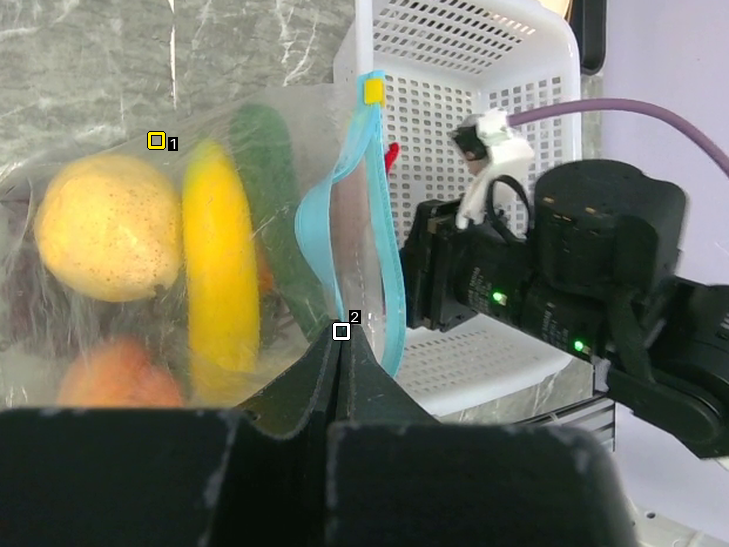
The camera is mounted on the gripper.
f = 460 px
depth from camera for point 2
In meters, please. 0.136
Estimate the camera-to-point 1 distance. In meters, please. 0.338
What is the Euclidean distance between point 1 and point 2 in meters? 0.275
